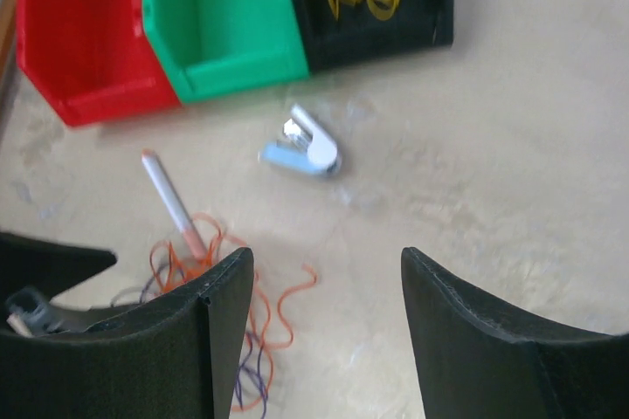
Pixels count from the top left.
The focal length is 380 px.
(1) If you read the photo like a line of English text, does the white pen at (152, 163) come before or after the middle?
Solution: Before.
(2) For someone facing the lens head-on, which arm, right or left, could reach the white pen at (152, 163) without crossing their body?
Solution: Right.
